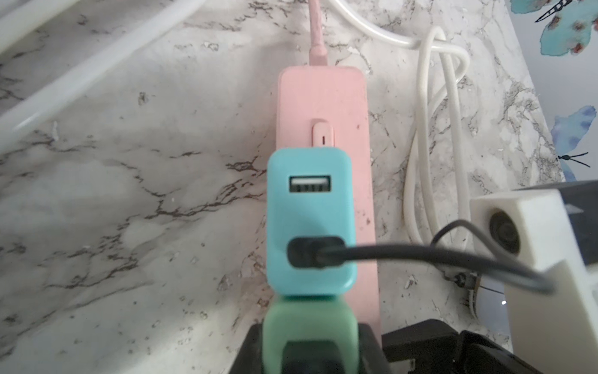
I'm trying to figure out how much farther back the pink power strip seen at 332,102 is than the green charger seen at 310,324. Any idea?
around 1.8 inches

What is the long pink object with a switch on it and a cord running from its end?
It is a pink power strip.

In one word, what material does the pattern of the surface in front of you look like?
Marble

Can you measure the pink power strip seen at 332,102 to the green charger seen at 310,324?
around 3.2 inches

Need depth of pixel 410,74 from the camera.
around 9.2 inches

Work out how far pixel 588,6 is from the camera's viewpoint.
around 14.5 inches

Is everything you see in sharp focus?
No, the image is somewhat soft and blurry in places.

